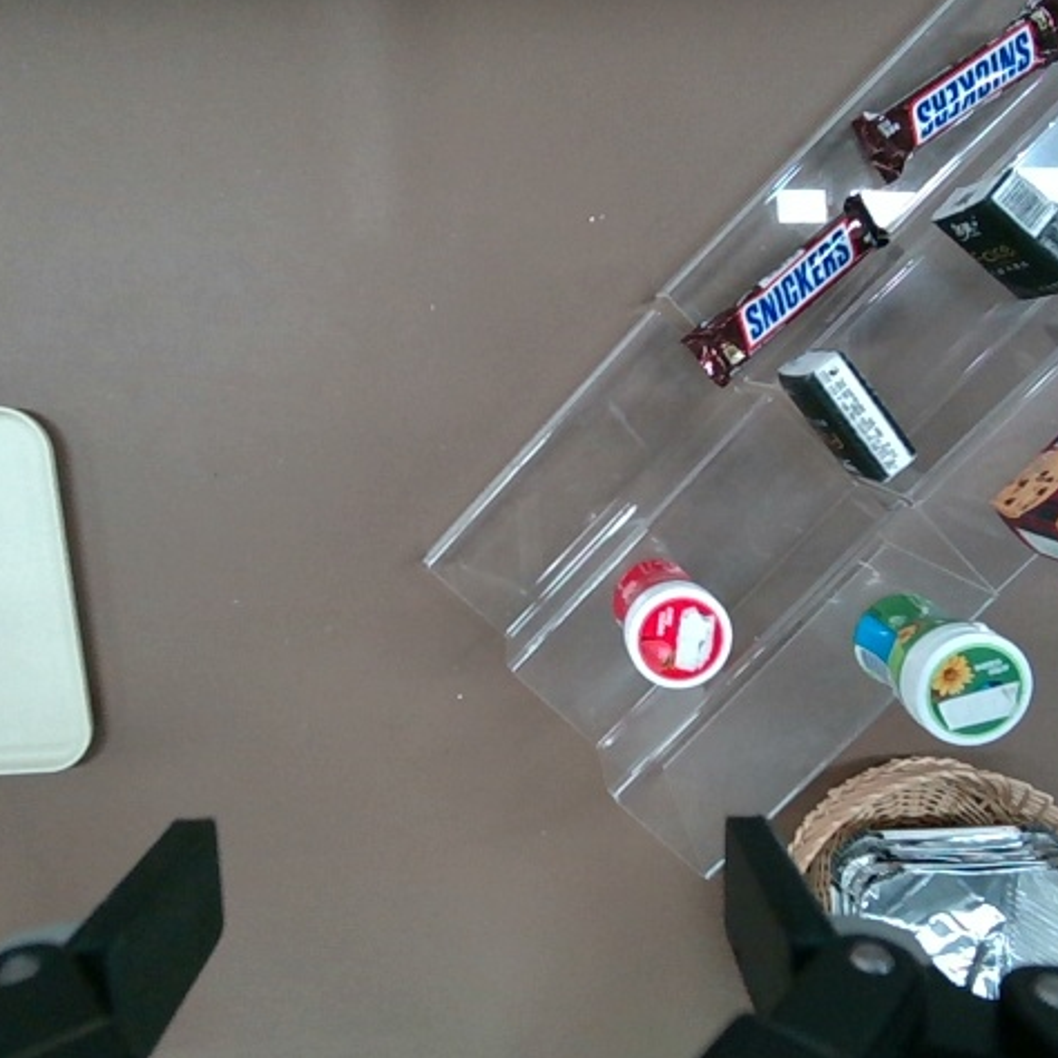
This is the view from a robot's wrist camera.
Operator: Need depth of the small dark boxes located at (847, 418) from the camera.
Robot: 44.1 centimeters or so.
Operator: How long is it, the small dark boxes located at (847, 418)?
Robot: It's 7.6 centimeters long.
